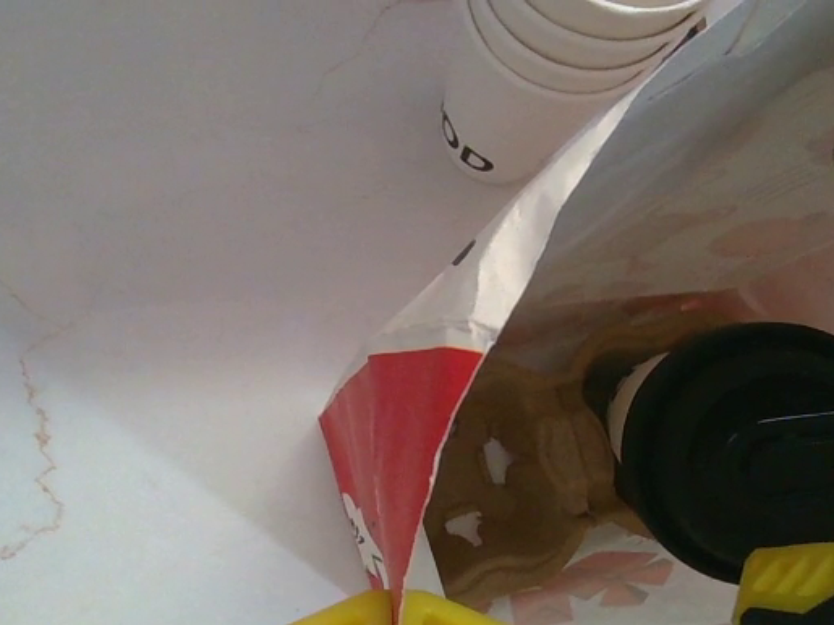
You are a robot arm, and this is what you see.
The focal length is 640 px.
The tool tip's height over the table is 23.1 cm.
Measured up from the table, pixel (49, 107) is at 0.0 cm.
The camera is 32.7 cm above the table.
